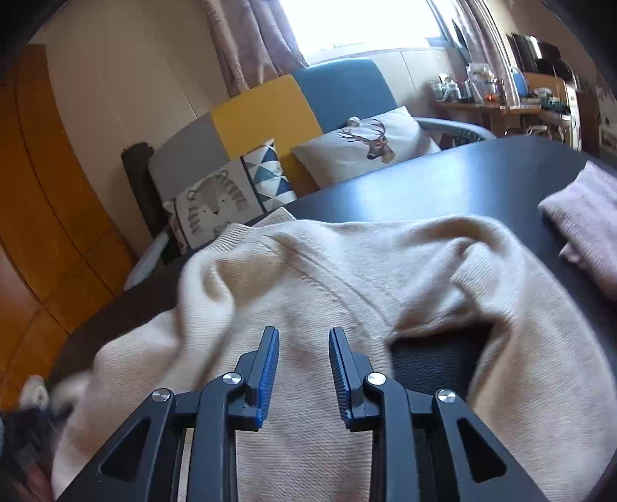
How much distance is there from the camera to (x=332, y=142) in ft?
2.429

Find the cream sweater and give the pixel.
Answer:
(347,278)

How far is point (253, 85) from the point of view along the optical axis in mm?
846

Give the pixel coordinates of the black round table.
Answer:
(463, 182)

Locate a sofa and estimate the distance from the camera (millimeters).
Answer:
[270, 112], 794 millimeters

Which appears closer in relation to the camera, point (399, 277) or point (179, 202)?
point (399, 277)

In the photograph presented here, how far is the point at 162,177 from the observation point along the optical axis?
86.7cm

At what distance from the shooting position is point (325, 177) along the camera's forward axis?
2.503 ft

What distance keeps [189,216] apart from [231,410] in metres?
0.889

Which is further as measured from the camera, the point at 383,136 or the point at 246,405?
the point at 383,136

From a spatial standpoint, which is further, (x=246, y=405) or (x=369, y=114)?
(x=369, y=114)

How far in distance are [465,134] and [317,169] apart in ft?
1.738

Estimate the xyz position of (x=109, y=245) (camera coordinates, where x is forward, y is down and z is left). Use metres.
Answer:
(1.024, -0.128, 1.110)

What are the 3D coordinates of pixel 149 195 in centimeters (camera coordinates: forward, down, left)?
(92.9, -34.6, 73.8)

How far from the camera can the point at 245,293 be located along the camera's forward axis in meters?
0.233

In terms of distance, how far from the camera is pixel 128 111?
795mm

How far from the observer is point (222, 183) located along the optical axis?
2.616ft

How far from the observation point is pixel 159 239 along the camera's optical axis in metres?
0.829

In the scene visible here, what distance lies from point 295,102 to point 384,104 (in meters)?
0.383

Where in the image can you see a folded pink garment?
[586,224]

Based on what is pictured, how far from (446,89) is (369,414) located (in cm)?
148.1
